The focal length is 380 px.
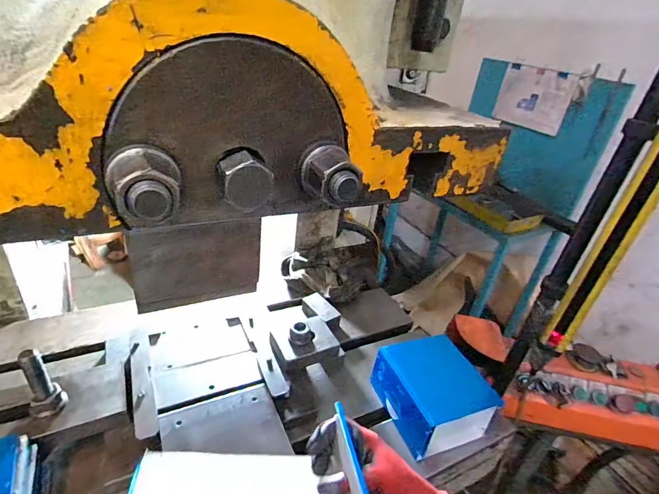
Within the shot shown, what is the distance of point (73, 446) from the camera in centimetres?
49.9

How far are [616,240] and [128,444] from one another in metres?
0.68

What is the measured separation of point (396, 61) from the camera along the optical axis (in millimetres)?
505

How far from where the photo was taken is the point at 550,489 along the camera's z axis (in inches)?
59.70

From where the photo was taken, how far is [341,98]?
9.41 inches

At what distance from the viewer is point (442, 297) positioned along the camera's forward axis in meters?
2.03

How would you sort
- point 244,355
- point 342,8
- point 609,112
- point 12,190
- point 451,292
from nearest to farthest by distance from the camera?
point 12,190 → point 342,8 → point 244,355 → point 609,112 → point 451,292

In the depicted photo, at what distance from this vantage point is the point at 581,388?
2.741ft

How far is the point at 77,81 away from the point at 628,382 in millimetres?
1117

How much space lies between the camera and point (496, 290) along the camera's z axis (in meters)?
1.90

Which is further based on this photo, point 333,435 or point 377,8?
point 333,435

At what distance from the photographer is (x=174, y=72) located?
0.19 metres

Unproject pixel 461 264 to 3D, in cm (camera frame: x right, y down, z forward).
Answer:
(73.9, 9.8, 210.0)

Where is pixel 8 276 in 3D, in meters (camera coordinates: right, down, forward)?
(-0.547, 0.050, 0.636)

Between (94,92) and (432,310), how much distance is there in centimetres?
199.2

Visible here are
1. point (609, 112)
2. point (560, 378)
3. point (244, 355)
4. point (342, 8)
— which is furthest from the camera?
point (609, 112)

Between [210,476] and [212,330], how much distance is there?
0.806 ft

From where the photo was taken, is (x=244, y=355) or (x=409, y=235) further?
(x=409, y=235)

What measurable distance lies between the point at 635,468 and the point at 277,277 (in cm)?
170.6

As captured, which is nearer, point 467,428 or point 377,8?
point 377,8

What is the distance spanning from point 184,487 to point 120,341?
0.29m

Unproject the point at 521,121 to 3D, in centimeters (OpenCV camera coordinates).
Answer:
(79.5, -51.9, 156.0)

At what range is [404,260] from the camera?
2.65m
